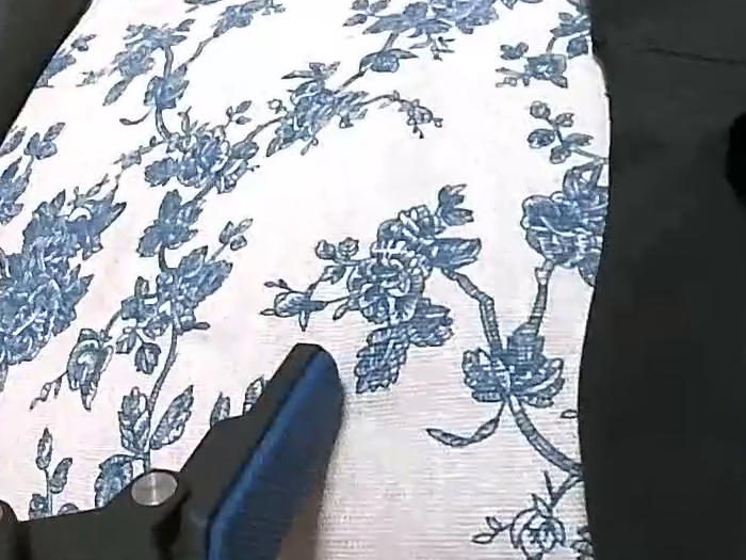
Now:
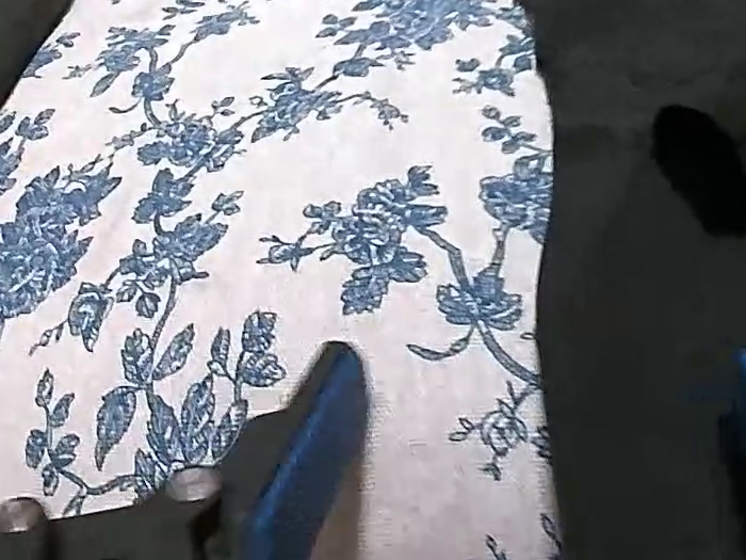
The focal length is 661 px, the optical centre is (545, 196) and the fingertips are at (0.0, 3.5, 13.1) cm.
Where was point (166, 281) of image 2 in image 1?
[167, 330]
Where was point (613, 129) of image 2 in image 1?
[680, 132]
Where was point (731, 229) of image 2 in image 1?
out of view
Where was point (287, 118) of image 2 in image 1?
[306, 127]
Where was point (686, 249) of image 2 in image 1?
out of view
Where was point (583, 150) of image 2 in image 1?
[642, 154]
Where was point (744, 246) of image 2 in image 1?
out of view
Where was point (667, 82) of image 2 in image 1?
[738, 66]
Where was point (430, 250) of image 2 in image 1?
[457, 301]
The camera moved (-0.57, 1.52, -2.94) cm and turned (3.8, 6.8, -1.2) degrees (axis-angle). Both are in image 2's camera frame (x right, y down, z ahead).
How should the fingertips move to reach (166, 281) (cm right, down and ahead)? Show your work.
Same point in image 1: (167, 330)
Lens distortion: large, but it mostly cancels out here
Corrected for the turn = (167, 330) rotated by (-3.8, -6.8, 1.2) degrees = (44, 380)
Disparity in x = 44 - 166 = -122 px
Pixels from centre = 44 - 545 = -501 px
Depth = (focal length * move right - pixels from centre * move ahead) / disparity = (661 * (-0.57) - (-501) * (-2.94)) / (-122) = (-376.77 - 1472.94) / (-122) = -1849.71 / (-122) = 15.2 cm
Right of the camera: about -9.9 cm
Down from the camera: about 2.2 cm
From the fingertips = (right, down, depth) - fingertips = (-9.9, 2.2, 15.2) - (0.0, 3.5, 13.1) = (-9.9, -1.3, 2.1) cm
Between the fingers? no
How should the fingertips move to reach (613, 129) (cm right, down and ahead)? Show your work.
Same point in image 1: (680, 132)
Lens distortion: small
Corrected for the turn = (680, 132) rotated by (-3.8, -6.8, 1.2) degrees = (600, 179)
Disparity in y = 179 - 129 = 50 px
Pixels from centre = 179 - 196 = -17 px
Depth = (focal length * move down - pixels from centre * move ahead) / disparity = (661 * 1.52 - (-17) * (-2.94)) / 50 = (1004.72 - 49.98) / 50 = 954.74 / 50 = 19.1 cm
Right of the camera = (x - centre x) * depth / focal length = (613 - 545) * 19.1 / 661 = 2.0 cm
Down from the camera = (y - centre y) * depth / focal length = (129 - 196) * 19.1 / 661 = -1.9 cm
From the fingertips = (right, down, depth) - fingertips = (2.0, -1.9, 19.1) - (0.0, 3.5, 13.1) = (2.0, -5.4, 6.0) cm
Between the fingers? no
